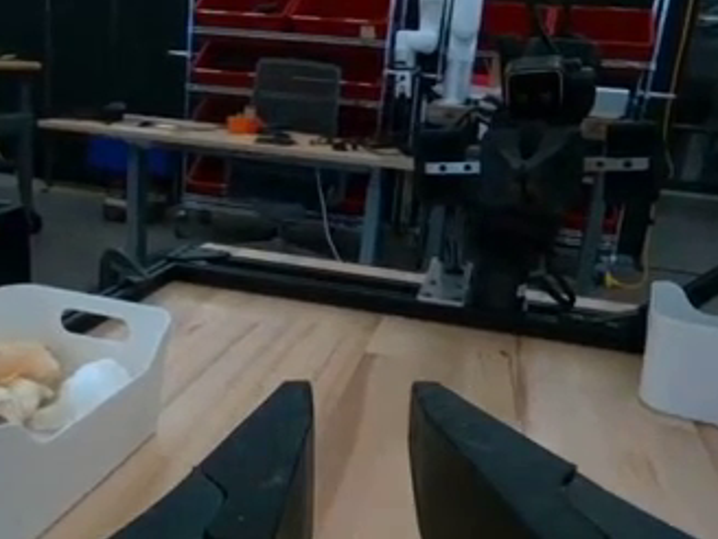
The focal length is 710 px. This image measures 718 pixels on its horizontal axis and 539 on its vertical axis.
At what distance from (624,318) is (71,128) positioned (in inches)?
115.90

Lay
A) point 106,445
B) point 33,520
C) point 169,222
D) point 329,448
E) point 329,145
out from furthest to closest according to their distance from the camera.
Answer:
point 169,222 > point 329,145 > point 329,448 > point 106,445 > point 33,520

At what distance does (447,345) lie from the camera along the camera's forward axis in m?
0.700

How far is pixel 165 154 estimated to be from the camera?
13.025 feet

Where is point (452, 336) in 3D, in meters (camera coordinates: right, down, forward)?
(0.093, 0.068, 0.729)

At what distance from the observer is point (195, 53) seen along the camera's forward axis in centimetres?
393.3

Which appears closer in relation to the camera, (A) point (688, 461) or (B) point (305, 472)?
(B) point (305, 472)

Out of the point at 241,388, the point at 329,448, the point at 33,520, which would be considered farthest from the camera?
the point at 241,388

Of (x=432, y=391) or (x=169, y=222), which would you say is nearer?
(x=432, y=391)

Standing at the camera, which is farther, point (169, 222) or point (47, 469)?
point (169, 222)

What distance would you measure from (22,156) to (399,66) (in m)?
2.351

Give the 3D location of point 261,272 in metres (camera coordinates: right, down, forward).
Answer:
(-0.117, 0.004, 0.835)

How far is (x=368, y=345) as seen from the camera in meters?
0.677

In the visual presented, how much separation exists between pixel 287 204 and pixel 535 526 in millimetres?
3589

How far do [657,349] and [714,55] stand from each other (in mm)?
4914

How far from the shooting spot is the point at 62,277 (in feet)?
10.441

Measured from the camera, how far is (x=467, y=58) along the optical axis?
96.78 inches

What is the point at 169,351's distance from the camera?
0.616m

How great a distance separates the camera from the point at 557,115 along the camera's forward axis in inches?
23.57

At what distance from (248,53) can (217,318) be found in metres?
3.404

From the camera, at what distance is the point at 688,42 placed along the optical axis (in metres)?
4.399

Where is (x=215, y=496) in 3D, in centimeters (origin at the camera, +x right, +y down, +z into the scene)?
(-1.4, 2.2, 6.7)

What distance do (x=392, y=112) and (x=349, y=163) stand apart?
802 millimetres
